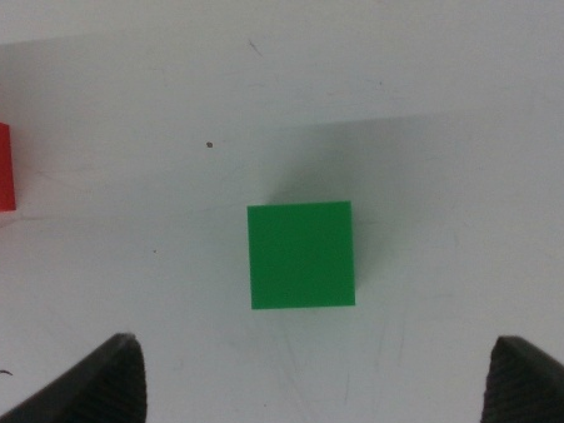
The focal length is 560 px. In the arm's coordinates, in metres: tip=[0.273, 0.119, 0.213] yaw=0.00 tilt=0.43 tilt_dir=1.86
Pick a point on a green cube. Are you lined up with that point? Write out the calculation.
Green cube: pixel (299, 233)
Where the gripper would land: (341, 312)
Gap right in the picture ≈ -0.020 m
Gap up in the picture ≈ 0.037 m
Picture right, in the arm's axes = (cos(yaw), sin(yaw)) = (cos(0.00), sin(0.00)) = (1.000, 0.000)
Picture up, in the arm's axes = (-sin(yaw), cos(yaw)) = (0.000, 1.000)
Move = gap right × picture right + gap up × picture up = -0.020 × (1.000, 0.000) + 0.037 × (0.000, 1.000) = (-0.020, 0.037) m
New position = tip + move = (0.273, 0.119) + (-0.020, 0.037) = (0.253, 0.156) m
Distance to move = √((-0.020)² + 0.037²) = 0.042 m
Lined up (within 0.02 m)? 0.042 ≥ 0.02, so no
